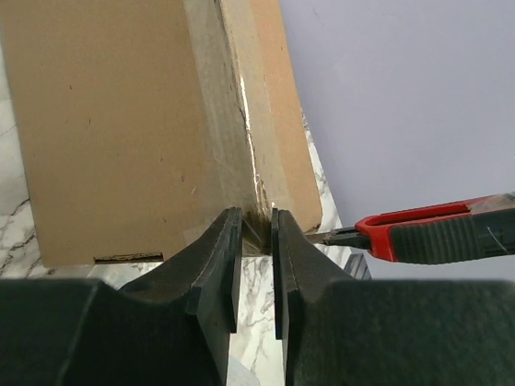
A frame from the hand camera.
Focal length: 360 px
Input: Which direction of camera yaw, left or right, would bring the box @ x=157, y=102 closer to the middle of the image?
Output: Left
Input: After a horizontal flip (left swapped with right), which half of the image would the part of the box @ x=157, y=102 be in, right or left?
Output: Right
